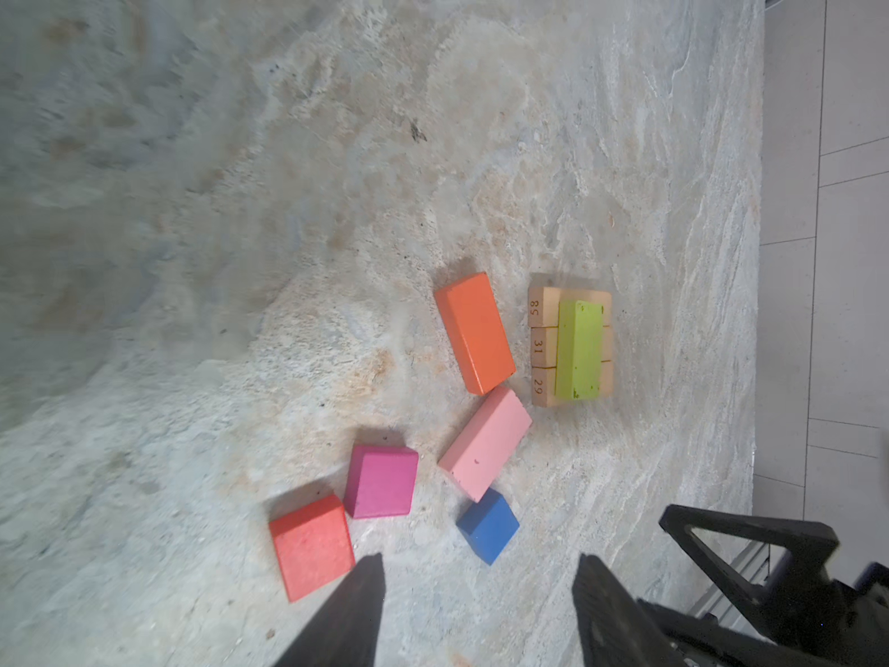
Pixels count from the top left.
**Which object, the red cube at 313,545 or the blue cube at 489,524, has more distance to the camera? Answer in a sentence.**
Of the red cube at 313,545 and the blue cube at 489,524, the one sitting further away is the blue cube.

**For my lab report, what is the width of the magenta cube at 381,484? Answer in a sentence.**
The physical width of the magenta cube at 381,484 comes out to 3.2 cm.

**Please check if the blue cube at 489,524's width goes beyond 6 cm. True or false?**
false

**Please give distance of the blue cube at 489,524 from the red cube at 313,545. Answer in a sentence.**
The segment joining the blue cube at 489,524 and the red cube at 313,545 has a length of 10.1 cm.

